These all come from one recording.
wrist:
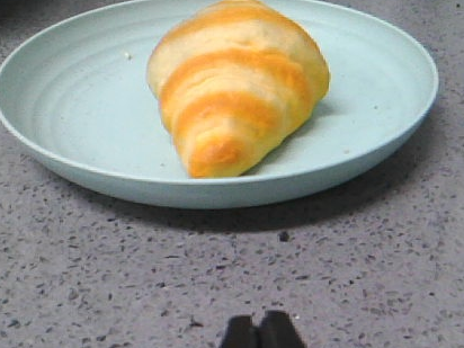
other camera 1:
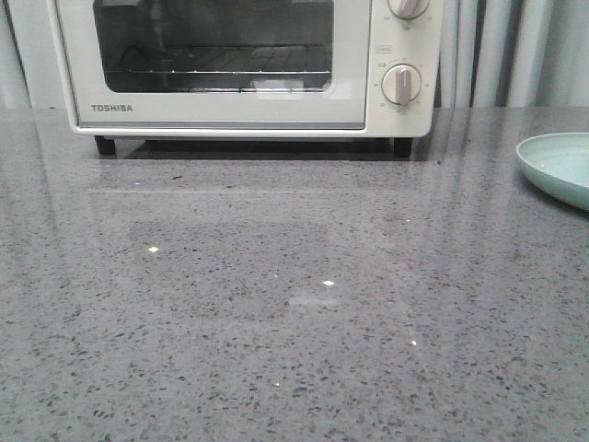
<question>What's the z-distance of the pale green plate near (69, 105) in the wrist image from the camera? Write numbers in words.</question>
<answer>Twenty-eight centimetres.</answer>
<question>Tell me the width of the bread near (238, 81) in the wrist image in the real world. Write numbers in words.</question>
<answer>Eight centimetres.</answer>
